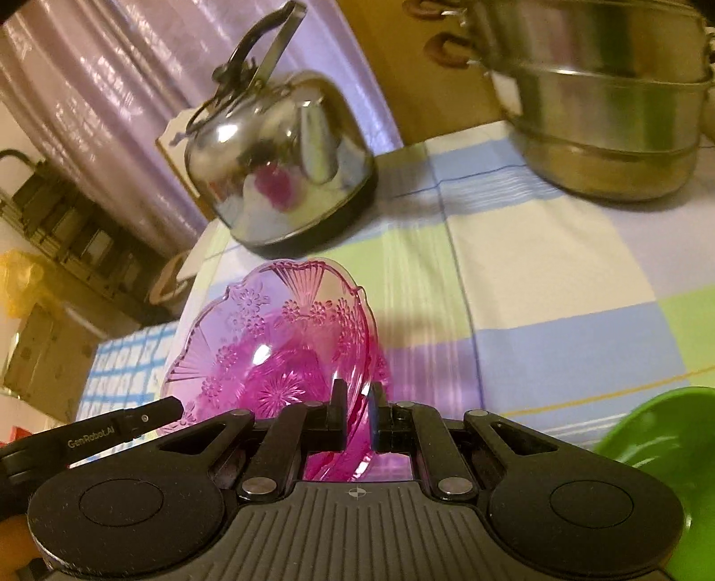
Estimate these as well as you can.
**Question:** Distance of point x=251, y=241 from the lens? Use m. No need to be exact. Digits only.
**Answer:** 0.40

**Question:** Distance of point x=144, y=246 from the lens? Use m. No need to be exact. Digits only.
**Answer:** 1.88

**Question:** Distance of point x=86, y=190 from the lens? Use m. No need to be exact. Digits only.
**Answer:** 1.49

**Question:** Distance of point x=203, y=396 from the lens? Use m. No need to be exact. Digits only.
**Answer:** 0.20

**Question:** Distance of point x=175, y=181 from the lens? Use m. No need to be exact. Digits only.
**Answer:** 1.44

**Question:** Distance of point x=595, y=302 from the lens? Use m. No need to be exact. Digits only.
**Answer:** 0.22

